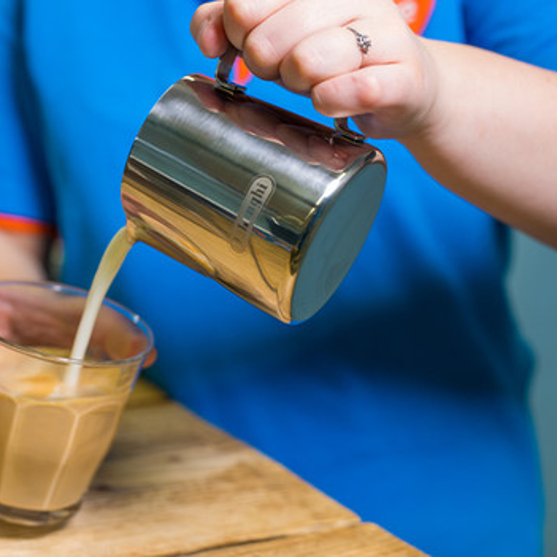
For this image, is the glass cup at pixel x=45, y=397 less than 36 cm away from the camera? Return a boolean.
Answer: False
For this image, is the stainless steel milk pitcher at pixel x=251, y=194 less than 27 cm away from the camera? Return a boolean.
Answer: False
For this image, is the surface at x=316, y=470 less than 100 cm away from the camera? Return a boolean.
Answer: True
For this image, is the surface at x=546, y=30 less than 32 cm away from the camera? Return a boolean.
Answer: False
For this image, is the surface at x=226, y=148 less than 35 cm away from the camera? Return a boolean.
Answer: False
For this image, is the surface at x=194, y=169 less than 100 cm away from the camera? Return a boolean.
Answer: True
